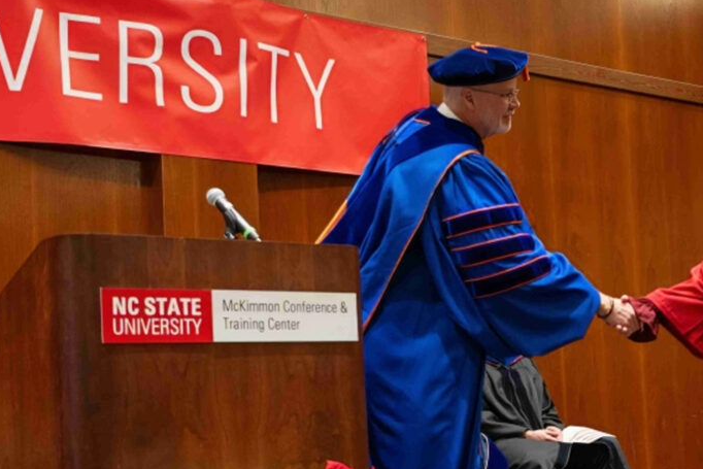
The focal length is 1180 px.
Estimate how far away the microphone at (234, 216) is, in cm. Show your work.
Edges: (211, 187), (257, 241)
True span across the view ≈ 13.6 cm
Apparent span = √((257 − 211)² + (241 − 187)²) = 71 px
Distance from the camera = focal length × true span ÷ apparent span = 1180 × 13.6 ÷ 71 = 226.0 cm
